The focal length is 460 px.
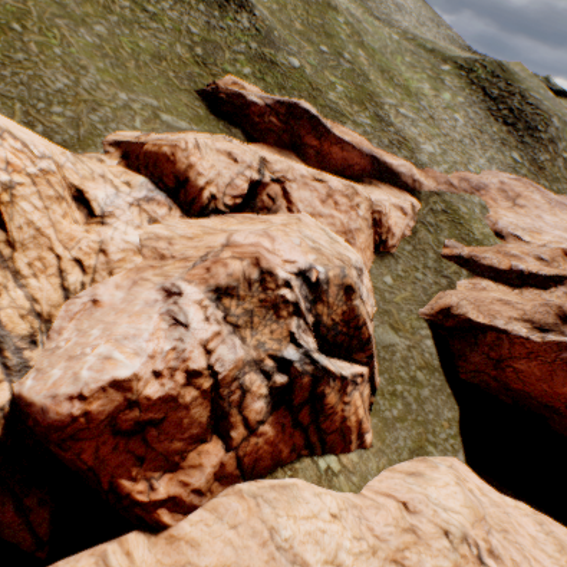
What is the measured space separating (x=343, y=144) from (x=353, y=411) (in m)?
21.0

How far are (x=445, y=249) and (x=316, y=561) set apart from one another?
2574 cm

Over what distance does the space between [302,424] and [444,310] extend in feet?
50.1

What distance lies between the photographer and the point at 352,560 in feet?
49.7

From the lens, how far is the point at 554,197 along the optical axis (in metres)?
47.7

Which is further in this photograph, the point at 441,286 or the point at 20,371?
the point at 441,286

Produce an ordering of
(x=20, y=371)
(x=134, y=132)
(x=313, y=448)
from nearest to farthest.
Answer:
(x=20, y=371) → (x=313, y=448) → (x=134, y=132)

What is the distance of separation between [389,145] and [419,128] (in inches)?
256

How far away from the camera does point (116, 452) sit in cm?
1370

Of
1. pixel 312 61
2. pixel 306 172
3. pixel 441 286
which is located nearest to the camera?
pixel 306 172

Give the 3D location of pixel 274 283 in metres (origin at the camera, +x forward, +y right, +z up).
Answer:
(17.79, -0.37, -0.08)

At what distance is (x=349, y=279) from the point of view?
20123 mm

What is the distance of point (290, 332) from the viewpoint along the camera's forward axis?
1718cm

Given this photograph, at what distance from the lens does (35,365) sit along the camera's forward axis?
49.5 feet

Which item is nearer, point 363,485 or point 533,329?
point 363,485

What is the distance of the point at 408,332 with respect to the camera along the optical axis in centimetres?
2793

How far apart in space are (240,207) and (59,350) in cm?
1408

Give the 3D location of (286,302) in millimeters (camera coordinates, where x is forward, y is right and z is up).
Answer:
(17596, 71, -784)

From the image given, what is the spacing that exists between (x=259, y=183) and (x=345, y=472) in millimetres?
16446

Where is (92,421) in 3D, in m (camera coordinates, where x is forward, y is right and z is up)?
(12.72, -5.58, -4.04)

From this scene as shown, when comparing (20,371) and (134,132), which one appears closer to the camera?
(20,371)

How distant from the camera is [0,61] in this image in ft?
83.0

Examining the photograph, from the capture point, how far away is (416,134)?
146ft
